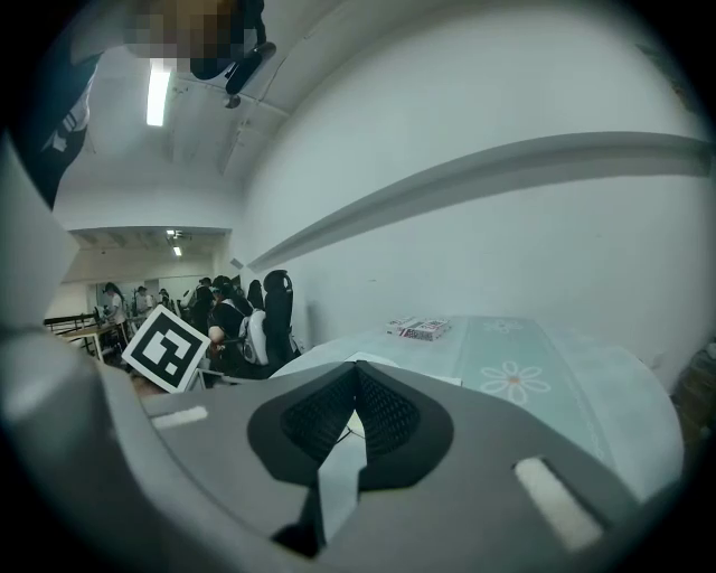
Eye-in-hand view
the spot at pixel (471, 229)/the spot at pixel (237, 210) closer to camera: The spot at pixel (471, 229).
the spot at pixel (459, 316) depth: 0.77 meters.
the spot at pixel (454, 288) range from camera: 0.80 meters.
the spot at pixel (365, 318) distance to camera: 1.20 meters.
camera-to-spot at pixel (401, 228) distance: 0.97 meters.
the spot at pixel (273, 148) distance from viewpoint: 1.67 meters.
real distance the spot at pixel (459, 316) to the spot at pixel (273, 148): 2.62 meters.
